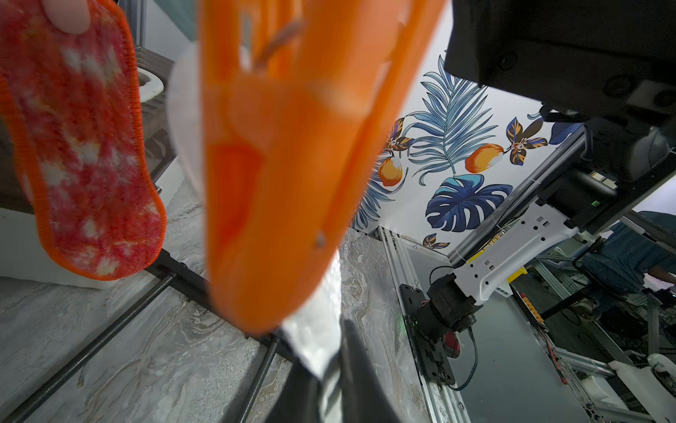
- fingertip distance (the pale strip at (321, 344)): 2.6cm
